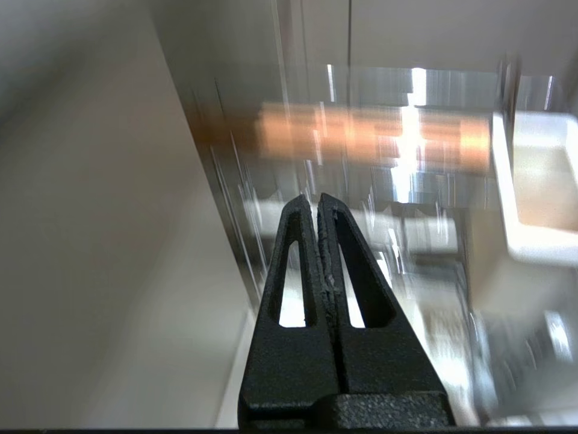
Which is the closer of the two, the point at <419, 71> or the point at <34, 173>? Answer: point at <34, 173>
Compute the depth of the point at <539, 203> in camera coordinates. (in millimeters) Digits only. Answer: 350
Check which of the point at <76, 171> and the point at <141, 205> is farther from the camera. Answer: point at <141, 205>
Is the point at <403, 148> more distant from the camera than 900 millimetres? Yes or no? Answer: no
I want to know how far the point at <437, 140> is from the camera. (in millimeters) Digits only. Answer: 415
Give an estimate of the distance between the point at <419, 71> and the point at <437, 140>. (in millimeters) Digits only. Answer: 209
